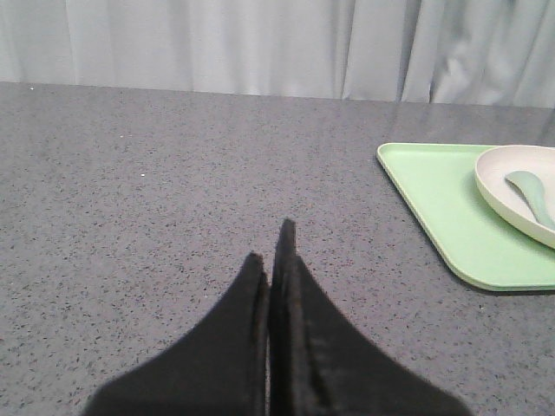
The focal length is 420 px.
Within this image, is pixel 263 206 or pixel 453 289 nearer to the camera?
pixel 453 289

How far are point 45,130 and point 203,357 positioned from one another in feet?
1.876

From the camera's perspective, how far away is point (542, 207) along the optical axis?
0.478 metres

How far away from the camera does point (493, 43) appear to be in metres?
0.737

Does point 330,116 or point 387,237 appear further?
point 330,116

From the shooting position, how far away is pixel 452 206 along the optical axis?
474mm

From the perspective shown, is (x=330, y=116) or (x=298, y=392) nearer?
(x=298, y=392)

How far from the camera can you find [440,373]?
295 mm

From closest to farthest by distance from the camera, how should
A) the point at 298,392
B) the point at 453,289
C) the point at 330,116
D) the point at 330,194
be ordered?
the point at 298,392 < the point at 453,289 < the point at 330,194 < the point at 330,116

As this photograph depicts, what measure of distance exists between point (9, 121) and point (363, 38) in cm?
53.6

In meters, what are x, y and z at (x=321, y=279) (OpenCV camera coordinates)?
(0.037, 0.077, 0.361)

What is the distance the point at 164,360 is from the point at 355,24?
2.294ft

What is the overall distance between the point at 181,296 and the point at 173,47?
0.478 meters

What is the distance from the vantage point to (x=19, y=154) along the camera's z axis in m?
0.496

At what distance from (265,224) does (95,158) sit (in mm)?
229

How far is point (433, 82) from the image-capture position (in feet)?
2.528

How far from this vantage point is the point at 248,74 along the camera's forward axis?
2.367 ft

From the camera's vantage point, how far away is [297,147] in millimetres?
575

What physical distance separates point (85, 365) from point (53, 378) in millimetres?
19

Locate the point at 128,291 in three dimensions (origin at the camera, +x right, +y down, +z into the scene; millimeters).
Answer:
(-116, 80, 333)

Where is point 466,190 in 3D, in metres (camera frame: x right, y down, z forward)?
(0.224, 0.002, 0.509)

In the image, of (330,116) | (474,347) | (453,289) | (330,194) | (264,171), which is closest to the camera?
(474,347)

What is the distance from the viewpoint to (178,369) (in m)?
0.064
